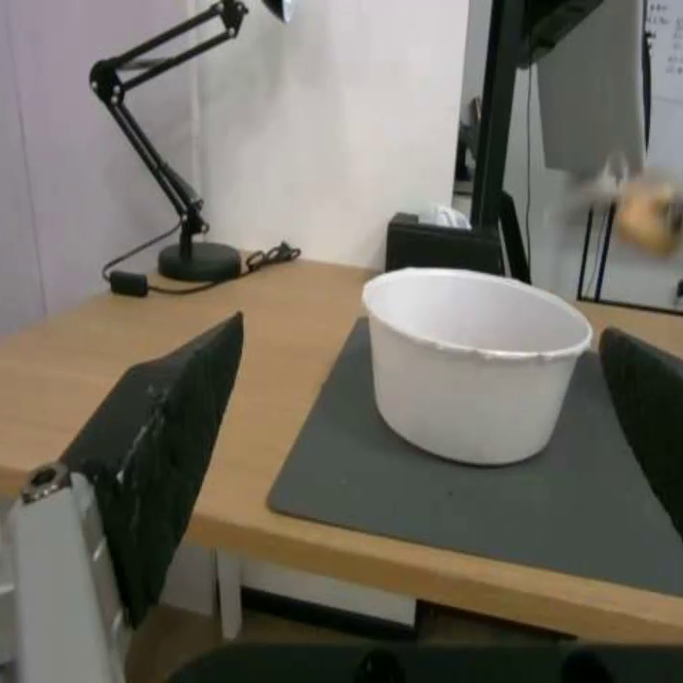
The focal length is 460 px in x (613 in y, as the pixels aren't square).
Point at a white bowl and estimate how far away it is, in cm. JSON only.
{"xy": [477, 352], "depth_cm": 36.7}
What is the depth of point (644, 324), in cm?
81.0
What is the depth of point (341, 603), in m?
1.210
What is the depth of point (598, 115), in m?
1.791
